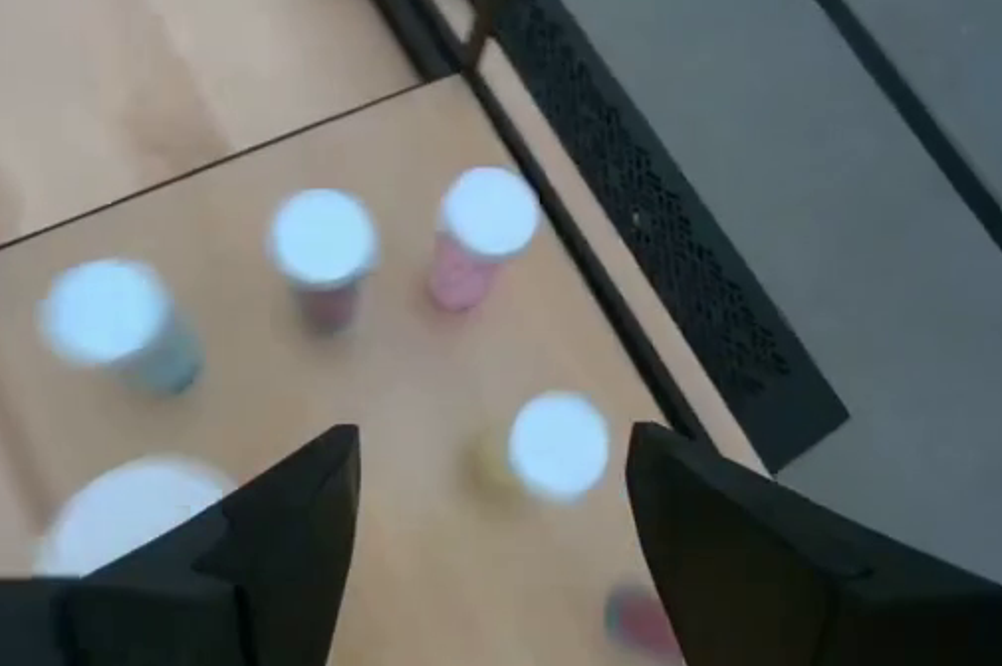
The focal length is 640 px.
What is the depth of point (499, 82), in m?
0.27
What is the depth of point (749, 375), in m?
0.59
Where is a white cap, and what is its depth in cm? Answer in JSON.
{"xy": [489, 203], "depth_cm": 17.8}
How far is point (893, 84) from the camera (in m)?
1.45
